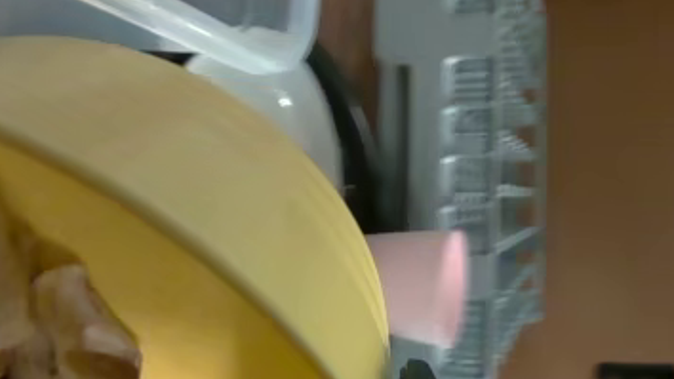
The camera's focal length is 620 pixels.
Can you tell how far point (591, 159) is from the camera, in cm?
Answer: 98.4 cm
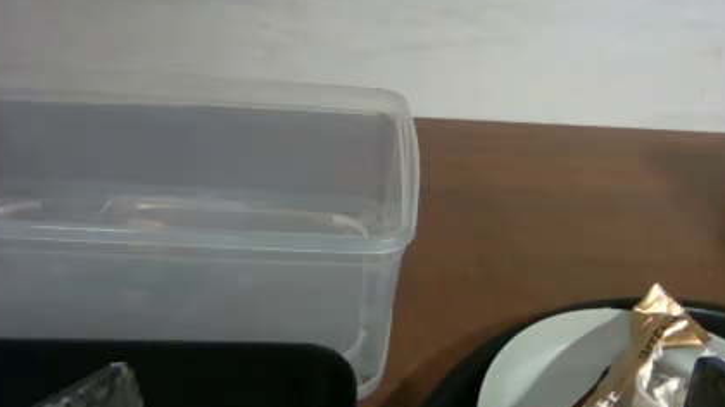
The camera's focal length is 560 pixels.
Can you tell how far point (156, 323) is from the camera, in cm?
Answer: 28.5 cm
